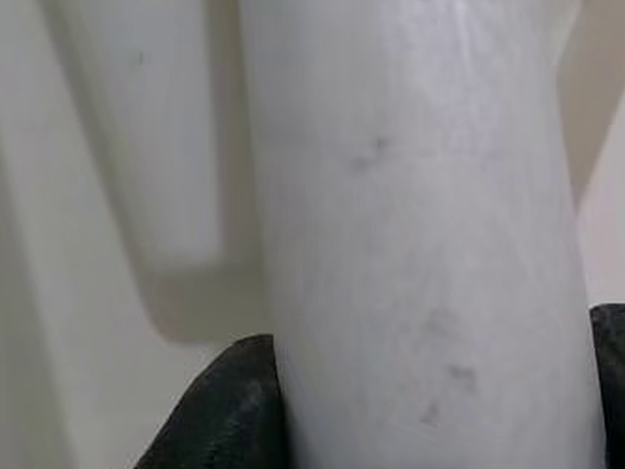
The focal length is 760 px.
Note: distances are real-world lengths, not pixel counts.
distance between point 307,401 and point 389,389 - 0.9 cm
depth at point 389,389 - 7.2 cm
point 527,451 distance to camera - 7.0 cm
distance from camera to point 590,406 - 7.0 cm
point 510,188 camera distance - 7.2 cm
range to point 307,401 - 7.7 cm
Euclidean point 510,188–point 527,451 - 2.5 cm
